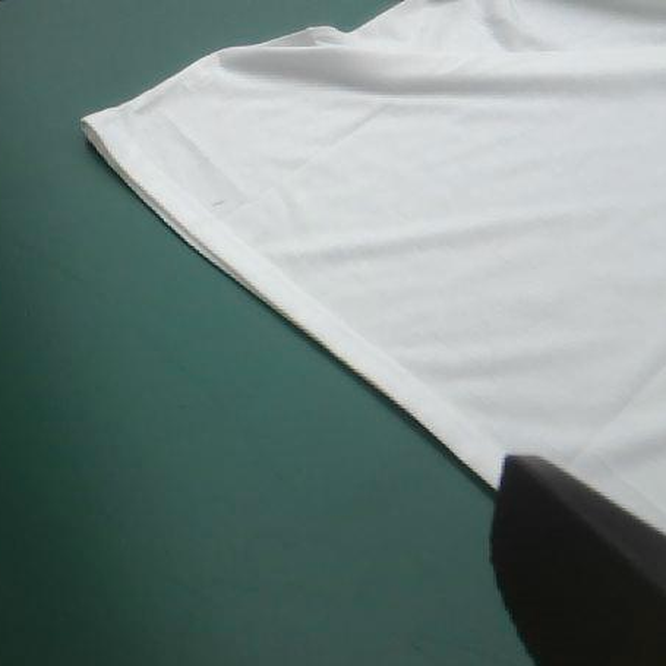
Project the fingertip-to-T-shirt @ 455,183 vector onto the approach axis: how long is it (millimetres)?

375

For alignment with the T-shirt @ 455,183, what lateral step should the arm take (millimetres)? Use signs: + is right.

+150

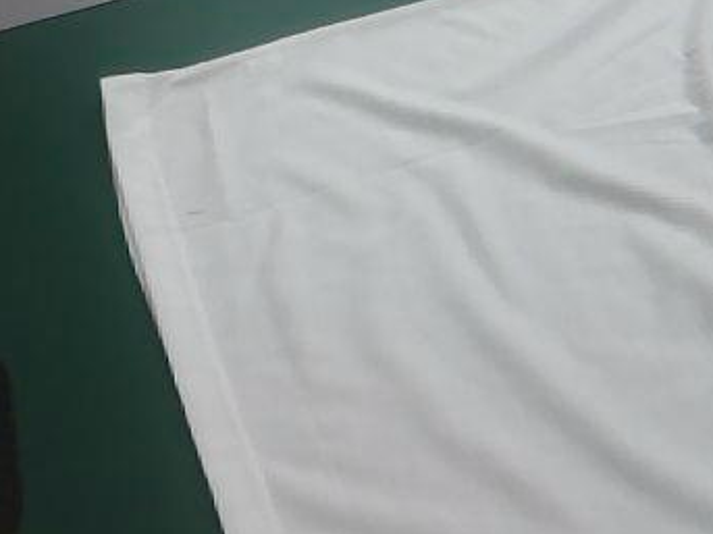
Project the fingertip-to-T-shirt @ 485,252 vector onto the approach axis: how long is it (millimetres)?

340

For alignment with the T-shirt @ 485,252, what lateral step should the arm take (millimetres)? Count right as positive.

+48

